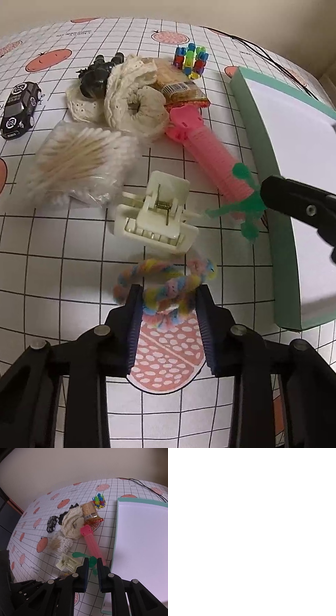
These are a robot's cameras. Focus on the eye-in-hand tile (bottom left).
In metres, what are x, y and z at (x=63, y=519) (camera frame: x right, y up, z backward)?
(-0.055, 0.033, -0.208)

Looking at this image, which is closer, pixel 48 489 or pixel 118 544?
pixel 118 544

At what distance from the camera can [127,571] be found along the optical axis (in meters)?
0.13

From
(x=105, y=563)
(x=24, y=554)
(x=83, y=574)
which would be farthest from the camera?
(x=24, y=554)

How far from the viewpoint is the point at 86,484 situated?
0.39m

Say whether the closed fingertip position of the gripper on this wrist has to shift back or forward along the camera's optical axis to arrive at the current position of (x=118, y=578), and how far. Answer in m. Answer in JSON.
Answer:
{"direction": "back", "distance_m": 0.063}

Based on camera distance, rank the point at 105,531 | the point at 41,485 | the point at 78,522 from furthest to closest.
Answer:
the point at 41,485, the point at 78,522, the point at 105,531

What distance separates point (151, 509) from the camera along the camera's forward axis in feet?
0.57

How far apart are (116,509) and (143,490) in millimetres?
178

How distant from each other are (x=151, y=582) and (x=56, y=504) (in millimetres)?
485

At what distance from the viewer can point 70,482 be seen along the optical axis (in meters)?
0.54

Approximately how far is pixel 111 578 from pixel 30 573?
0.32 m

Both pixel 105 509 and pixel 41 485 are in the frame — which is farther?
pixel 41 485

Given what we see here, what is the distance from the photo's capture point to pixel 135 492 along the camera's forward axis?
0.24 metres

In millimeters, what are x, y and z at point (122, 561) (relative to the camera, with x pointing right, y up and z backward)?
(81, -62, -146)

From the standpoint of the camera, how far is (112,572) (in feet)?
0.47

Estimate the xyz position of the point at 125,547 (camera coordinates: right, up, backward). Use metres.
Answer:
(0.092, -0.034, -0.159)

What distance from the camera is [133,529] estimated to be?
170 mm

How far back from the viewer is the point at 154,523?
15.1 centimetres

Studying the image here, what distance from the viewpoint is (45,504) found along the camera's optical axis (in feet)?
1.56

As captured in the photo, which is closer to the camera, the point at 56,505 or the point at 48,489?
the point at 56,505

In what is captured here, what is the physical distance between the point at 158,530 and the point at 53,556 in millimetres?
313

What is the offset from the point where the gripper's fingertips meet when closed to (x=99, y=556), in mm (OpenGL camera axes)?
(17, -2, -28)

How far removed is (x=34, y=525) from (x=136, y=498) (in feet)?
1.58

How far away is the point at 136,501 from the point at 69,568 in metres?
0.26

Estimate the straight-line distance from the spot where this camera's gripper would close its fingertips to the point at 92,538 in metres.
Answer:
0.07

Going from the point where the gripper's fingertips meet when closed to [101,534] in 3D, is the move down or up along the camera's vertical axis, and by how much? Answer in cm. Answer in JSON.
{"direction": "up", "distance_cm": 4.1}
